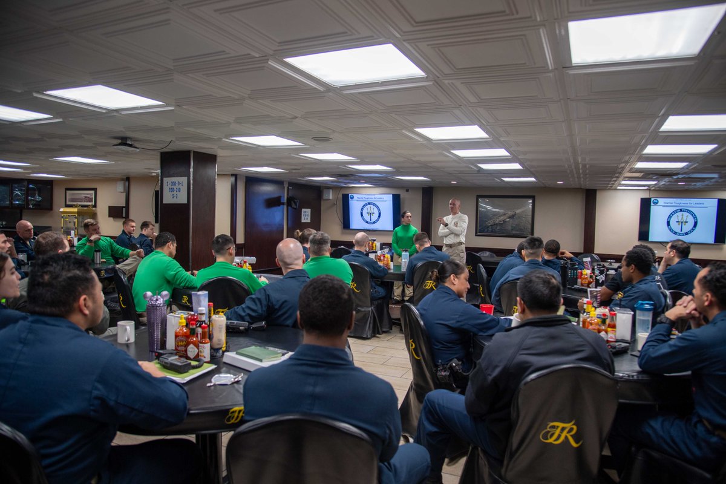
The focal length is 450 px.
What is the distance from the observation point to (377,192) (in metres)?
12.3

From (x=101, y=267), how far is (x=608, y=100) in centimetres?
578

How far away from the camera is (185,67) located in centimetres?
281

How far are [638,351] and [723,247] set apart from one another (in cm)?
994

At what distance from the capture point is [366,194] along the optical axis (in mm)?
12359

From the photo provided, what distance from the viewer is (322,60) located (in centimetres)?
267

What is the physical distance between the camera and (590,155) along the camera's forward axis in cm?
573

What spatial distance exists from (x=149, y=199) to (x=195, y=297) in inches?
412

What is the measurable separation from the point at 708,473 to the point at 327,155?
569 centimetres

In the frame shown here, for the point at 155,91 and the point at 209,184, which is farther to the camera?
the point at 209,184

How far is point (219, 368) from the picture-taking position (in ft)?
6.59

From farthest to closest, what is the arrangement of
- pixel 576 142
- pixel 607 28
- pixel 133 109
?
pixel 576 142
pixel 133 109
pixel 607 28

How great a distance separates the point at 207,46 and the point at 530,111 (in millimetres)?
2512

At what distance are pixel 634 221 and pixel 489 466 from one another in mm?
10516

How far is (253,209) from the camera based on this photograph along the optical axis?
10586mm

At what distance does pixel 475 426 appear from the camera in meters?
2.08

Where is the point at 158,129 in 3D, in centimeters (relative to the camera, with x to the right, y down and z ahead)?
(-222, -122, 492)

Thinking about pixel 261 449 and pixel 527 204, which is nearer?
pixel 261 449

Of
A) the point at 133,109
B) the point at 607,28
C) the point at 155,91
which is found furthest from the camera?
the point at 133,109

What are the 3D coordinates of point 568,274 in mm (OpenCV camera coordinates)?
(2347, 370, 5180)

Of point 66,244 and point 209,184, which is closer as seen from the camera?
point 66,244

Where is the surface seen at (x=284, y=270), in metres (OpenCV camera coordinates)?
(-0.54, 0.19, 3.14)

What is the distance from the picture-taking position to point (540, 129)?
4.36 meters
